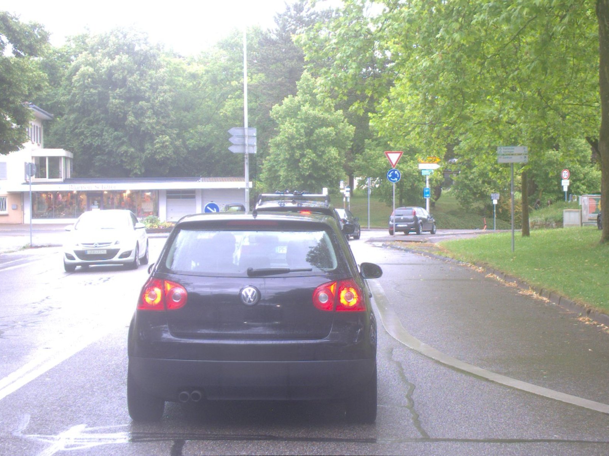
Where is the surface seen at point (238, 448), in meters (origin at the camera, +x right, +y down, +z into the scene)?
(-0.42, 1.40, 8.30)

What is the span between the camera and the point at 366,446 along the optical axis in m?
8.34

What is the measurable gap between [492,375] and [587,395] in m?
1.19

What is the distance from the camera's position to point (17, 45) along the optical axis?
153 feet

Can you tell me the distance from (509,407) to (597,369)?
285 cm

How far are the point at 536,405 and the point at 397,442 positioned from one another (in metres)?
2.18

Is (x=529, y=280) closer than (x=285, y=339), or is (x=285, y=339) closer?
(x=285, y=339)

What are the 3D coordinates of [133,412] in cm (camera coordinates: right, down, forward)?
(-114, 123, 872)

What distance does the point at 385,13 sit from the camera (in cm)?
3179

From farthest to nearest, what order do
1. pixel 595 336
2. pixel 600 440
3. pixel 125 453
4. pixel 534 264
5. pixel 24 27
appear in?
pixel 24 27
pixel 534 264
pixel 595 336
pixel 600 440
pixel 125 453

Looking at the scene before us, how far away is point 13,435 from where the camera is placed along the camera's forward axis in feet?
28.5

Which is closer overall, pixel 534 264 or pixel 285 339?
pixel 285 339

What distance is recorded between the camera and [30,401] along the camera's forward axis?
10108mm

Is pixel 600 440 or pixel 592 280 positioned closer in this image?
pixel 600 440

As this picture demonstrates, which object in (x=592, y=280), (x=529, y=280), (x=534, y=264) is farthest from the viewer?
(x=534, y=264)

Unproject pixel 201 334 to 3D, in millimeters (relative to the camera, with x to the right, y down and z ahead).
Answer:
(-660, 683, 8401)

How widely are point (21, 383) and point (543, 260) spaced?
72.1 ft

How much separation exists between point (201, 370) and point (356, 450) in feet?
3.62

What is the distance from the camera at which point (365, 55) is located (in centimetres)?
3129

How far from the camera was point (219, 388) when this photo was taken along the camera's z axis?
836 cm

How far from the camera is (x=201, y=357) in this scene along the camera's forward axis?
8.32 meters

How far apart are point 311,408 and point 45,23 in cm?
3669

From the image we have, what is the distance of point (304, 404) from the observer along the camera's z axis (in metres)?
8.40
